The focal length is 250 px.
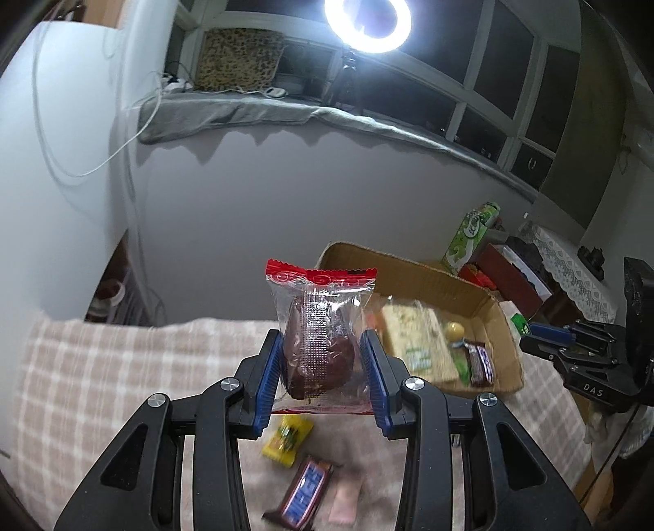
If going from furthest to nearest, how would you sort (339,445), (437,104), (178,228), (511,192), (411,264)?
(437,104) > (511,192) > (178,228) > (411,264) > (339,445)

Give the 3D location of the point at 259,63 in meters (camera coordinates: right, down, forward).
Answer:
(-0.284, -0.934, 0.817)

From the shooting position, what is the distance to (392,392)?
75mm

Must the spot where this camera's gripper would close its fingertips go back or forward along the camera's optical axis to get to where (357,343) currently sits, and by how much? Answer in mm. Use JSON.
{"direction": "back", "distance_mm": 22}

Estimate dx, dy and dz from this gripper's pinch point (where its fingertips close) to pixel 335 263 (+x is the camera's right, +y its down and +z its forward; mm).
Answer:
(17, -45, 195)

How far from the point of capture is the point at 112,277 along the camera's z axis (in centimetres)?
52.6

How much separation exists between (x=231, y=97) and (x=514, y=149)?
214.6 centimetres

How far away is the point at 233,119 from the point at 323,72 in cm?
80.7

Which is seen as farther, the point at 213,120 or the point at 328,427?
the point at 213,120

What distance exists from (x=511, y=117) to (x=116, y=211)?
2.432 m

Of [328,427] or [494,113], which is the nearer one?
[328,427]

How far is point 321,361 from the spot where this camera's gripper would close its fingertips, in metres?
0.028

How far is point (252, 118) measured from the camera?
0.457 meters

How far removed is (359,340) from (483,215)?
902 millimetres

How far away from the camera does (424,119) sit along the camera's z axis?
1262 millimetres

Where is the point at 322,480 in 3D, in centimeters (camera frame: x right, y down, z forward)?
(0.0, 16.0, 14.3)

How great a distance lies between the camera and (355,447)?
7.32 inches

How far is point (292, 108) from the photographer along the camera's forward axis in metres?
0.466

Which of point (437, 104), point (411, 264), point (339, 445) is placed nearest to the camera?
point (339, 445)

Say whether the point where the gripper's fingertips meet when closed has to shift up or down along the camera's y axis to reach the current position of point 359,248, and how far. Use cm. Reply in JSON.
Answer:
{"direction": "up", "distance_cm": 6.3}

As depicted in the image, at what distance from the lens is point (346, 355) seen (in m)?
0.104

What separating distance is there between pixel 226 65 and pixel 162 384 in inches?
47.54

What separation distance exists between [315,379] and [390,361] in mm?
33

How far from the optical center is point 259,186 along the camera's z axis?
1.880 ft

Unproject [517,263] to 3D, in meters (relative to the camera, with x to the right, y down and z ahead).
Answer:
(0.768, -0.033, 0.776)

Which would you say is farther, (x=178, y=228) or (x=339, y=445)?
(x=178, y=228)

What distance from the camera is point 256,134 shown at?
0.490 m
